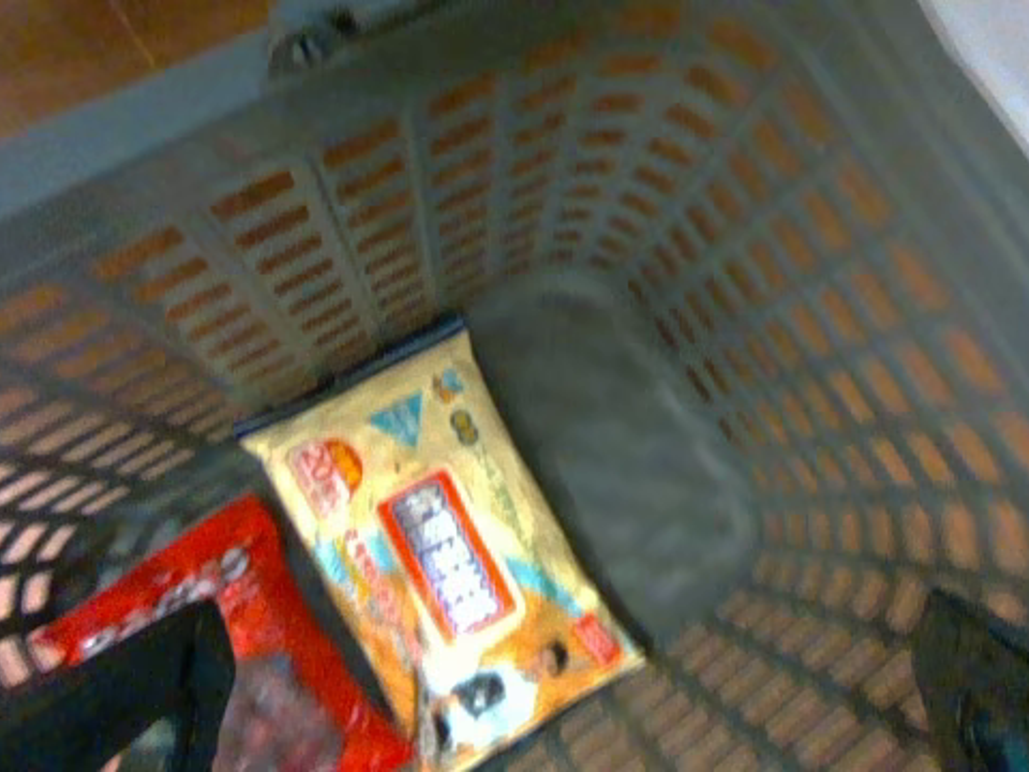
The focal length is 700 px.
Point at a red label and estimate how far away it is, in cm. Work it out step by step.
Position in the image: (431, 528)
Endpoints: (410, 488), (482, 629)
Size in pixels = sqrt((482 - 410)**2 + (629 - 488)**2) = 158 px
Real size ~ 8.3 cm
Depth = focal length * real size / size in pixels = 700 * 8.3 / 158 = 36.8 cm
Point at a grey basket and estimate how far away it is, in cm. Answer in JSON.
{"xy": [845, 406], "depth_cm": 31.6}
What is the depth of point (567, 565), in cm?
38.7
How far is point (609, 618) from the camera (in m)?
0.390
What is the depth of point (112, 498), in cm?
35.4
